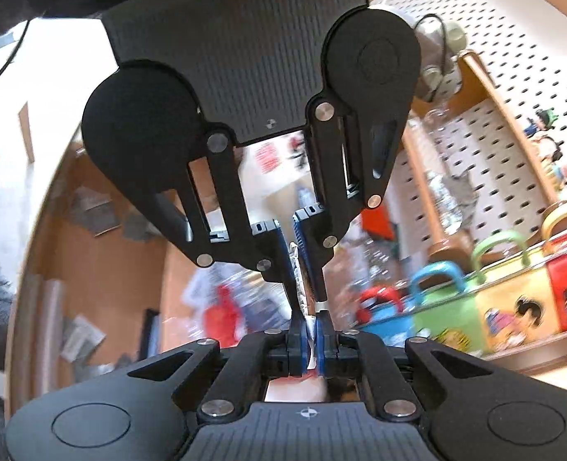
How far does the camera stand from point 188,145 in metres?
0.095

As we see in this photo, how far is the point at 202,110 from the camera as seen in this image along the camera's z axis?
0.307 feet

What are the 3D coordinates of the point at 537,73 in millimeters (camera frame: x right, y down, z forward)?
(440, -291, 351)

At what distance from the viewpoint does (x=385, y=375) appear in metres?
0.064

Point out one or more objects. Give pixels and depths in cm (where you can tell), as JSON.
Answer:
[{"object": "wooden drawer", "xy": [108, 263]}, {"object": "white pegboard", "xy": [534, 93], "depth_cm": 35.7}]

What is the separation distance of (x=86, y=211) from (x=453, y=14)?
88.5 cm

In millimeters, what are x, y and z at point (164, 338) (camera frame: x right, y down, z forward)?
(-104, 92, 242)

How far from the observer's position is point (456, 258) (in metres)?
0.293

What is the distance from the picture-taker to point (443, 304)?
0.273 meters

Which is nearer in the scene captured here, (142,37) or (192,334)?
(142,37)

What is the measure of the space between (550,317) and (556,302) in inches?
0.56

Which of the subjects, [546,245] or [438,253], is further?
[438,253]

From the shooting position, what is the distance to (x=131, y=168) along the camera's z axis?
0.306 feet

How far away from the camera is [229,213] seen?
11.9cm

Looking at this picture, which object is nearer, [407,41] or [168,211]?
[407,41]

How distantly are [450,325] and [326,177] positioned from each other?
227mm

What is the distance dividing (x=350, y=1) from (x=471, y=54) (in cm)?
46.5

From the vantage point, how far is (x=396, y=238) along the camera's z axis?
1.701 ft
